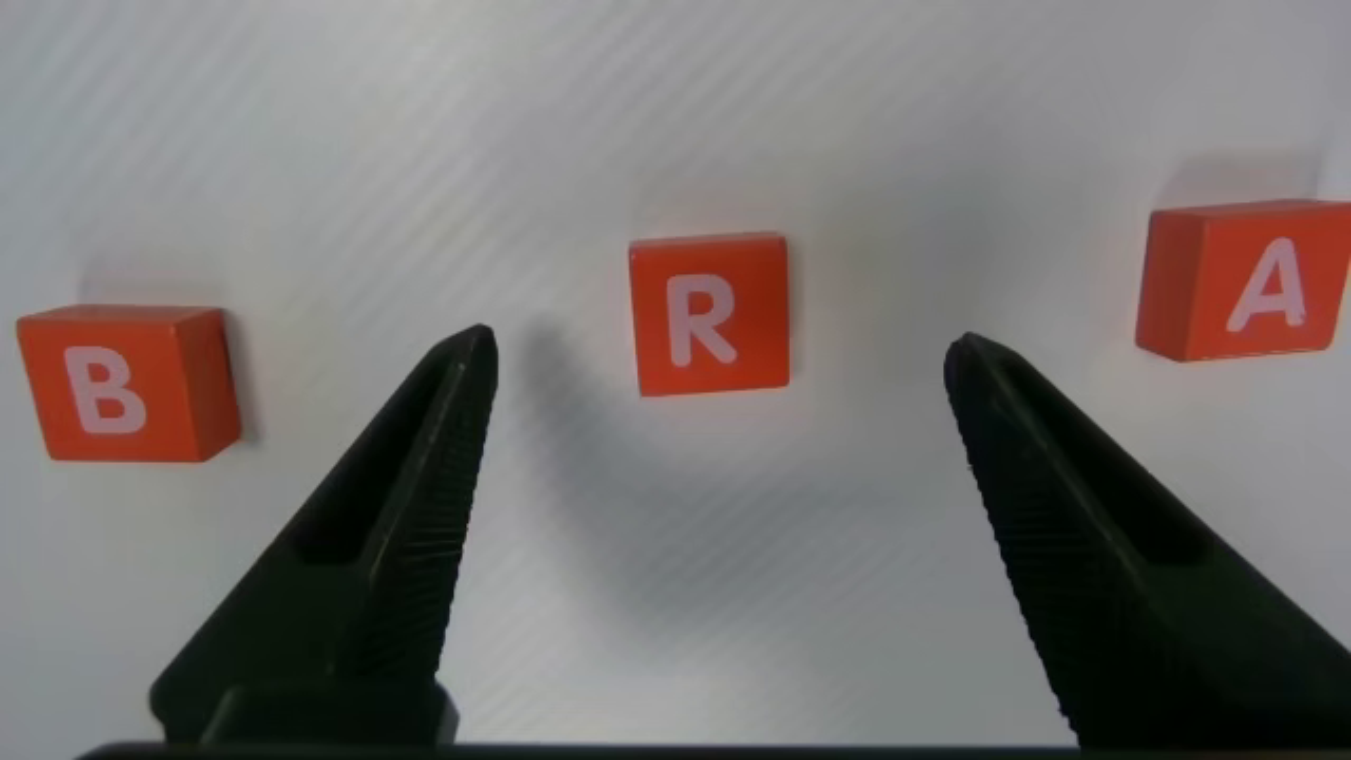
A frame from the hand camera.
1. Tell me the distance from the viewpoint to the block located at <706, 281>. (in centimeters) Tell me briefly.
12.7 centimeters from the camera.
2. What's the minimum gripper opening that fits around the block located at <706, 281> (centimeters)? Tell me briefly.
About 2.9 centimeters, judging by the image.
